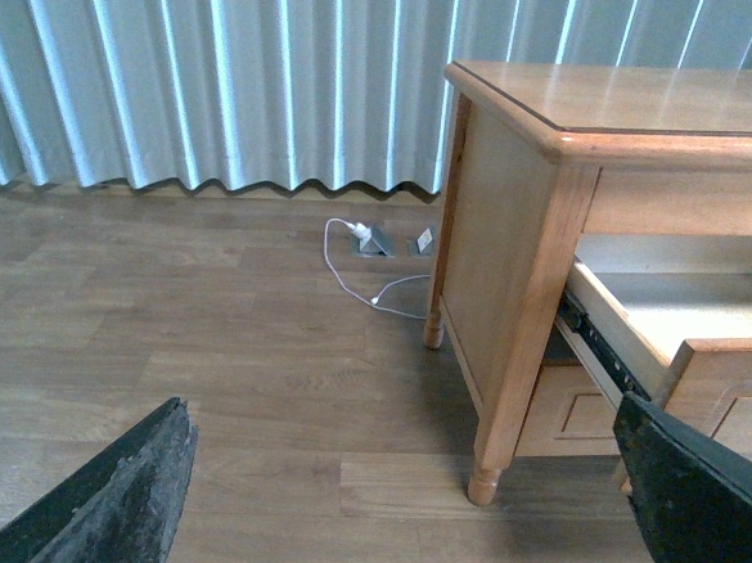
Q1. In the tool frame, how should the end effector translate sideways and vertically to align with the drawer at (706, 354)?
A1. Move 0.218 m right and 0.116 m down.

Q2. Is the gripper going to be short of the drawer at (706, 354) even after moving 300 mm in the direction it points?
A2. No

